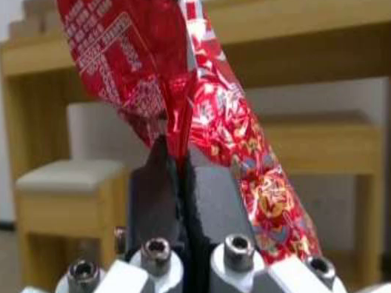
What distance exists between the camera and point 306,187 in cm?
150.2

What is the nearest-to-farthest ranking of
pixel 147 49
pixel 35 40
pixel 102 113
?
pixel 147 49 → pixel 35 40 → pixel 102 113

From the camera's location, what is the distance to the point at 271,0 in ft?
3.113

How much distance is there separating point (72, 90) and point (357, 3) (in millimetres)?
1184

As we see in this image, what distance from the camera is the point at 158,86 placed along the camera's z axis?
135mm

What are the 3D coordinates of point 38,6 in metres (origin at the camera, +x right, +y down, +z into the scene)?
(-0.559, -0.378, 1.235)

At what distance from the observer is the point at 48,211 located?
112.1 centimetres

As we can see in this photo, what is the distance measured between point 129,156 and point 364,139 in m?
1.032

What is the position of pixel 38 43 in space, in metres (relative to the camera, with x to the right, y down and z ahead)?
(-0.565, -0.278, 1.240)

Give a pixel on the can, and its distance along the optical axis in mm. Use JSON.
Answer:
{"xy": [140, 21], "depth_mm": 131}

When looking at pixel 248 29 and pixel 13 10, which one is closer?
pixel 248 29

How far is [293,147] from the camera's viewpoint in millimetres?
999

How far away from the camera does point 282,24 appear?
3.127ft

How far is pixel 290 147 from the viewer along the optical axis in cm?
100.0

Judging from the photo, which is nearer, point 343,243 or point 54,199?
point 54,199

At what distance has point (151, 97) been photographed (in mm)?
136

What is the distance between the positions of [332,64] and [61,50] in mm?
937

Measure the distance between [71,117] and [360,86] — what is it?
1.244m
